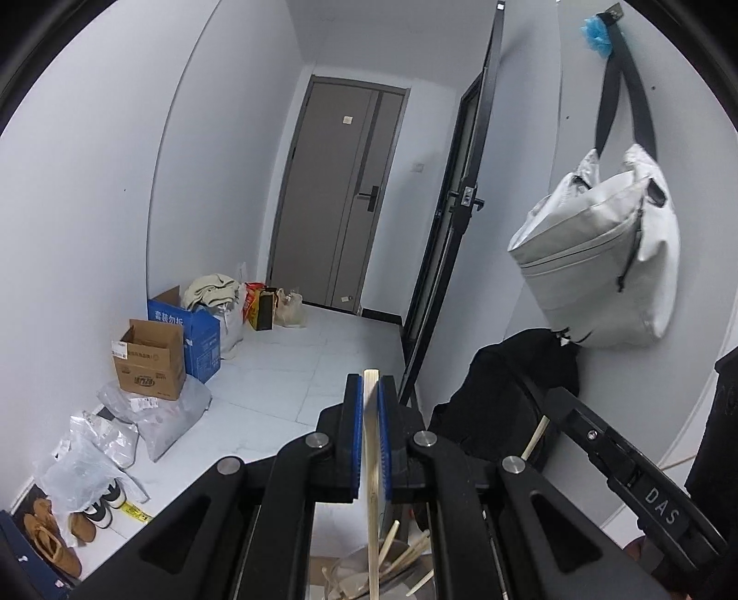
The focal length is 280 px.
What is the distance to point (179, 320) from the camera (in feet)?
3.158

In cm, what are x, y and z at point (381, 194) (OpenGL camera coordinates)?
(10.2, 96.9, -215.0)

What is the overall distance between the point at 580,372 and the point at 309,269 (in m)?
2.250

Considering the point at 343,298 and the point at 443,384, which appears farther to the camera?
the point at 343,298

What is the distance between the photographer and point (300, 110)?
6.126 ft

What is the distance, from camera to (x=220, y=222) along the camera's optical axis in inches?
57.84

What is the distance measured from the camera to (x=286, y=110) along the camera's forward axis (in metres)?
1.801

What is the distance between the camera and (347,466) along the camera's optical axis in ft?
0.228

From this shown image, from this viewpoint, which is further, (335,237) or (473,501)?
(335,237)

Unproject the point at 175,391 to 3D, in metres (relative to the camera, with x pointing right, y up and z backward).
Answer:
(-0.688, -0.273, -0.819)

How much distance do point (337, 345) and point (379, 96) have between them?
203.2 centimetres

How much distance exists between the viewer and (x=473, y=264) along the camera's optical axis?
100.3cm

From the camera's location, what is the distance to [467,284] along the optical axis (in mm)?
1029

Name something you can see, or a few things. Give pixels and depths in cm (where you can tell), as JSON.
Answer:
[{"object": "blue box", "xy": [194, 333], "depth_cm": 100.9}, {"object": "grey utensil holder", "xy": [351, 581]}, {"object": "grey bag", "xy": [604, 259], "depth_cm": 20.9}, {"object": "grey door", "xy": [346, 194], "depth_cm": 215.8}, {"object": "black backpack", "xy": [508, 397], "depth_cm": 38.2}, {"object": "pale wooden chopstick", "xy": [371, 485]}]

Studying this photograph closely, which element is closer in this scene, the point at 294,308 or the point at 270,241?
the point at 294,308

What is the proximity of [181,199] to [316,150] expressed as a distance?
1377 millimetres

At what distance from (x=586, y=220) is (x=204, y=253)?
64.73 inches

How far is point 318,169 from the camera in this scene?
2091 mm
